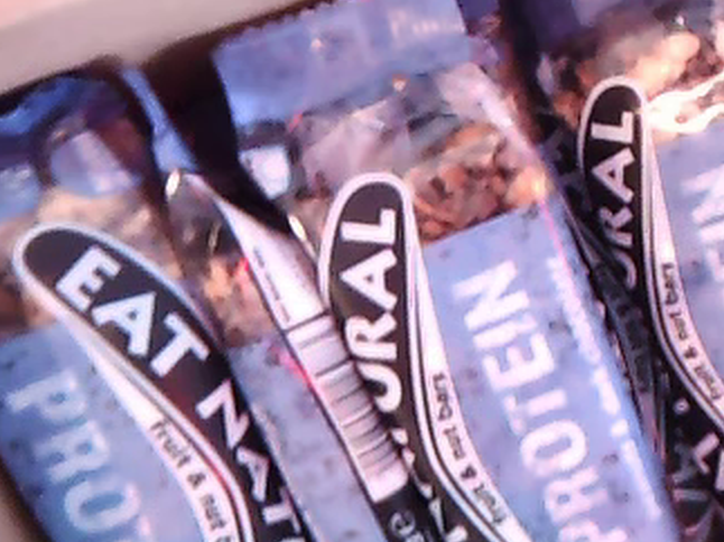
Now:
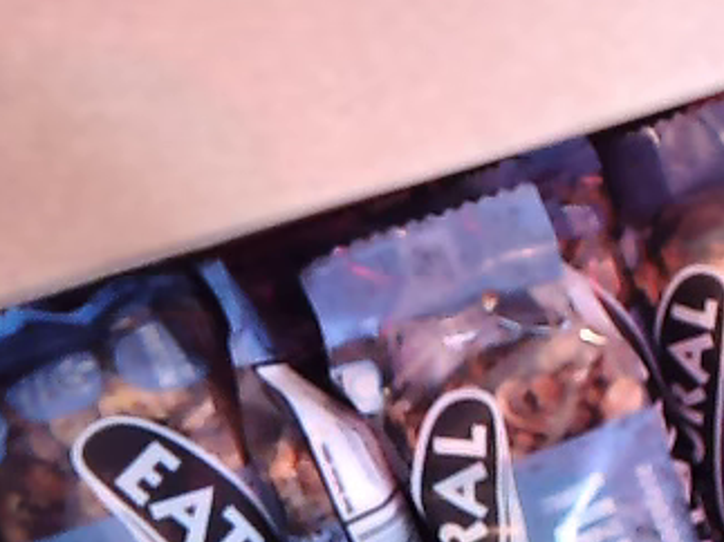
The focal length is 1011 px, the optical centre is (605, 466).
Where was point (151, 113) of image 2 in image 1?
out of view
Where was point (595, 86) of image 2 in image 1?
out of view
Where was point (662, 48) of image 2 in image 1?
out of view
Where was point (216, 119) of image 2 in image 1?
out of view
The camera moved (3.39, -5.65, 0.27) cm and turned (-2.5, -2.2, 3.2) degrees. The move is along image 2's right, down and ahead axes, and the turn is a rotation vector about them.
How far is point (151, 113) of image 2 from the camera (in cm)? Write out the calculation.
In image 1: out of view, so can't triangulate
Depth ≈ 10.8 cm
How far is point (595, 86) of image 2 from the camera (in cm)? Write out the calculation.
In image 1: out of view, so can't triangulate
Depth ≈ 12.0 cm
